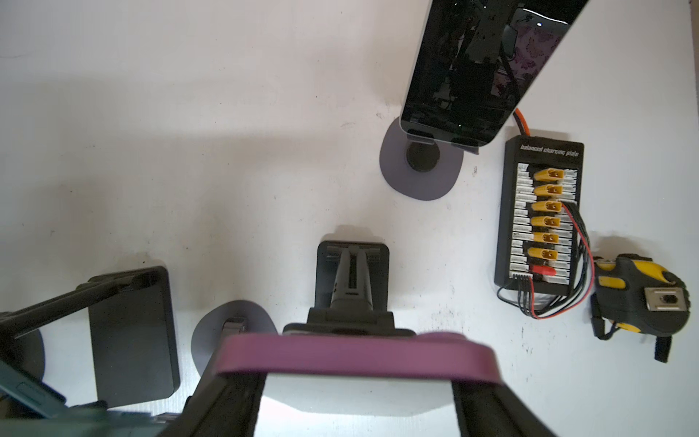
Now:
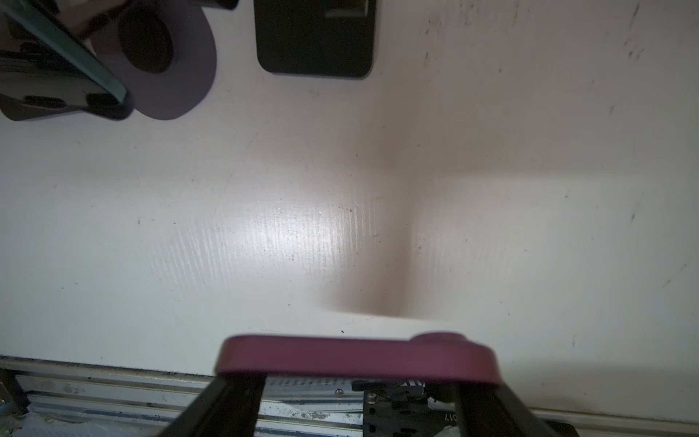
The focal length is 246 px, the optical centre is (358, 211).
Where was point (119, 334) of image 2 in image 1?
out of view
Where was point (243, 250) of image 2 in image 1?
out of view
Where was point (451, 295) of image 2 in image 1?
out of view
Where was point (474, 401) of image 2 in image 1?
on the gripper
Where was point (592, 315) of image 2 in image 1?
out of view
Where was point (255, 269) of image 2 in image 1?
out of view
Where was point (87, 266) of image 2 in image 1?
out of view
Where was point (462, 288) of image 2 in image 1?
out of view
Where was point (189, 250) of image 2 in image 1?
out of view
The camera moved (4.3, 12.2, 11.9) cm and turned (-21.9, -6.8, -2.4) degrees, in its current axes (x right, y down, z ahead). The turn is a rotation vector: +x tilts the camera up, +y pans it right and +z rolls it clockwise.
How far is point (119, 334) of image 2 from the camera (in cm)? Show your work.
Same point in image 1: out of view, so can't triangulate
Estimated depth ≈ 24.9 cm
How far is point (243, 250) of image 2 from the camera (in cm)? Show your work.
Same point in image 1: out of view, so can't triangulate
Estimated depth ≈ 20.3 cm
